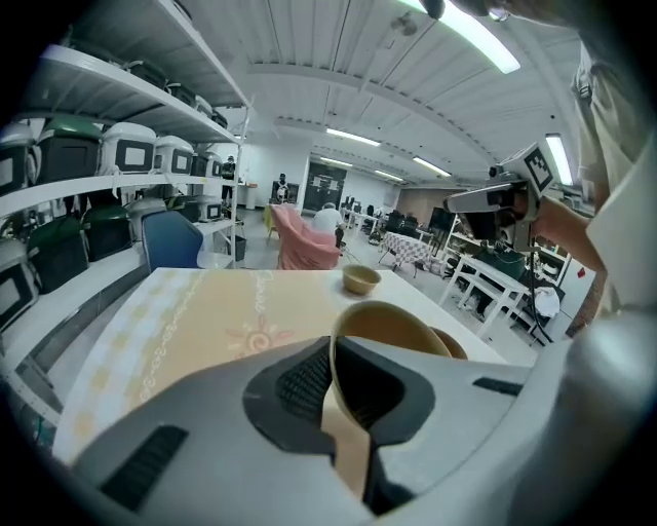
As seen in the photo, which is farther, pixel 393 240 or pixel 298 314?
pixel 393 240

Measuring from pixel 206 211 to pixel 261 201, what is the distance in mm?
4061

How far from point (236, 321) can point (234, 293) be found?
0.281 ft

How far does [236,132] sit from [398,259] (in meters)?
5.884

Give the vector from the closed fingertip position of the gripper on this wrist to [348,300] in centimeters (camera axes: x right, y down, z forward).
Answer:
(3.9, 4.5, 26.7)

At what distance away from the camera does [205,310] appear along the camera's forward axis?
0.238 m

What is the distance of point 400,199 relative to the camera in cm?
553.0

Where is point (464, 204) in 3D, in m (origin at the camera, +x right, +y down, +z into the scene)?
(0.190, -0.079, 0.171)

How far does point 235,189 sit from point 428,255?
3098 mm

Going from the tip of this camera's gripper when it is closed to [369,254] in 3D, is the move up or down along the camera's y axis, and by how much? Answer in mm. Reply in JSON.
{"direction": "up", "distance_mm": 211}

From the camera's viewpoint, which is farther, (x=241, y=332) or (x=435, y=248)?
(x=435, y=248)

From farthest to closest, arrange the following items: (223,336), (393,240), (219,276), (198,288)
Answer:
(393,240) > (219,276) > (198,288) > (223,336)

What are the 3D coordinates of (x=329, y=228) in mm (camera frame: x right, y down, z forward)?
(-10, -508, 2396)

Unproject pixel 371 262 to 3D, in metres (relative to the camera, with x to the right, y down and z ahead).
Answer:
(0.841, 0.031, 3.088)

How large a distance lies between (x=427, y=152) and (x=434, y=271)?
3117 millimetres

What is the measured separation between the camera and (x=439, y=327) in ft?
1.087

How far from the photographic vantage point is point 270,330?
245 millimetres

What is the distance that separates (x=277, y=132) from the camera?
3.676 m

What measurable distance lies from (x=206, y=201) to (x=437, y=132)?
3.991 metres

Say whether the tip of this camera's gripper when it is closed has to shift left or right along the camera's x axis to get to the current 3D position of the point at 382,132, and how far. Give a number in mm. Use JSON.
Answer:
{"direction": "right", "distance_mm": 1250}

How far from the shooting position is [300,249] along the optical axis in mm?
1303

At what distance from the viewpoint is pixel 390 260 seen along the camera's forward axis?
3.475 meters

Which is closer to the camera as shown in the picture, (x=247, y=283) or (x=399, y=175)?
(x=247, y=283)

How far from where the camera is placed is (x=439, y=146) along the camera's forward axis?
2651 millimetres

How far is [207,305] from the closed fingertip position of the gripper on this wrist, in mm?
286

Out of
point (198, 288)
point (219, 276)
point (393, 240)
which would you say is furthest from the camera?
point (393, 240)

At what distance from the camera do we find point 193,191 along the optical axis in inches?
54.54
